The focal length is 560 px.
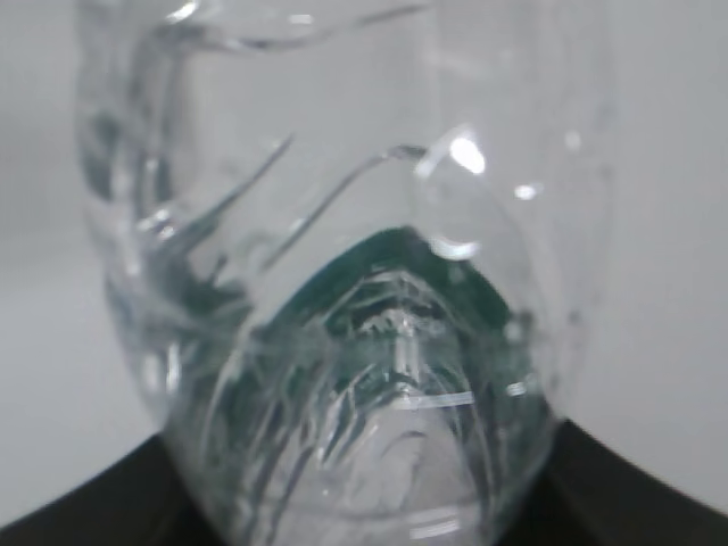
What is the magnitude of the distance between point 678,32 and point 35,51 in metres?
0.37

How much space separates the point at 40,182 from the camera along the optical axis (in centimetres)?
27.6

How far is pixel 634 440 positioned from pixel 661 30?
0.844 feet

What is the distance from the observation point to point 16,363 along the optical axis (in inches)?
11.52

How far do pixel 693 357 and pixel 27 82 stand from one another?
367mm

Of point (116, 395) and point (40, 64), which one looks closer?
point (40, 64)

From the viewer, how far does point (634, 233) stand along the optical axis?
337 millimetres

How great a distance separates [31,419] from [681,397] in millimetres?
359

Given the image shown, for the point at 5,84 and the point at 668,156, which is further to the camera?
the point at 668,156

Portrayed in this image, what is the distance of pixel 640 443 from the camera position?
307 millimetres

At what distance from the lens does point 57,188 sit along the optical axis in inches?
11.21

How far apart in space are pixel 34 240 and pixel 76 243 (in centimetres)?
2.4

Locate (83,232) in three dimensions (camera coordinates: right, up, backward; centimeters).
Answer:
(-15.4, 1.1, -30.5)

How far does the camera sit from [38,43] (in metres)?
0.25

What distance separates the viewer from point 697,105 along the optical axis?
0.35 m

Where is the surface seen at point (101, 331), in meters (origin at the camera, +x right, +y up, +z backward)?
(-0.158, -0.047, -0.335)

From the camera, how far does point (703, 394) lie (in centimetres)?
30.9

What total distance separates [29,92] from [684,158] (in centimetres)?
35.8

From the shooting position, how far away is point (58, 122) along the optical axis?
27.5cm

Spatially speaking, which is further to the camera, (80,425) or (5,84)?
(80,425)

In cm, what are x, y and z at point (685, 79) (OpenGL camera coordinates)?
(20.0, 10.9, -35.4)
